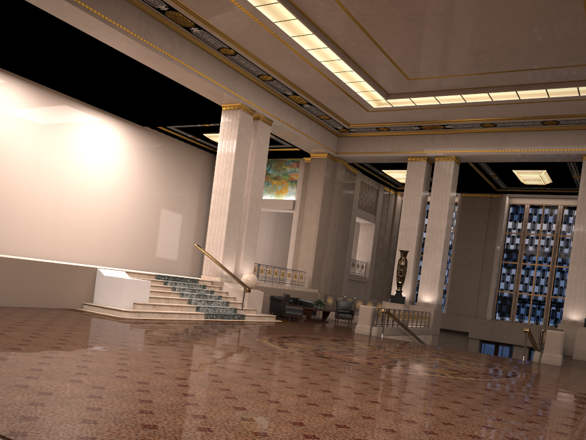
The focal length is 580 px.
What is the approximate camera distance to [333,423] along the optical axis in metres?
4.67

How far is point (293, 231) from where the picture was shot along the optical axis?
24.1 m

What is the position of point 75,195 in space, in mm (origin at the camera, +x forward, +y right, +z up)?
(19727, -7335, 813)

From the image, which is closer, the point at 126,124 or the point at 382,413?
the point at 382,413

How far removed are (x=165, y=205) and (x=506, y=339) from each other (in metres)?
15.6

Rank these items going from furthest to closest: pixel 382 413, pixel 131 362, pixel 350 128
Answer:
1. pixel 350 128
2. pixel 131 362
3. pixel 382 413

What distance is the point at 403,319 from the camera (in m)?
18.0

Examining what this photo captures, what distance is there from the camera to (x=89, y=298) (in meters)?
13.1

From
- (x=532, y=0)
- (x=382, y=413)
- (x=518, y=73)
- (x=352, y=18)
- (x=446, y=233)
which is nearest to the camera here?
(x=382, y=413)

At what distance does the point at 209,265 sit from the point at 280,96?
611 centimetres

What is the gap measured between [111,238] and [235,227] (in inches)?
224

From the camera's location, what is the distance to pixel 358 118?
2138 cm

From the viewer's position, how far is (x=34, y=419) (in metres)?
3.69

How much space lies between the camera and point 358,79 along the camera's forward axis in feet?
57.9

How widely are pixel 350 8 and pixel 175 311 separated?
26.3 ft

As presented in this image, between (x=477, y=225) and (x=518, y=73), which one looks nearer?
(x=518, y=73)

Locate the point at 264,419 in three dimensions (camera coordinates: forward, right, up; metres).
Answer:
(4.48, -0.22, -1.58)

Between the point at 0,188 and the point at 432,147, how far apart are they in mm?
14361

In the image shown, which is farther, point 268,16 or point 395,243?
point 395,243

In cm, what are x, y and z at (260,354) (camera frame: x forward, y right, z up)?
(860, -49, -203)

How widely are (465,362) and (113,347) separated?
727 cm

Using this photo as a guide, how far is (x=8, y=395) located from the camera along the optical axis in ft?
13.9

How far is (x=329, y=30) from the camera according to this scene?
15.1 metres
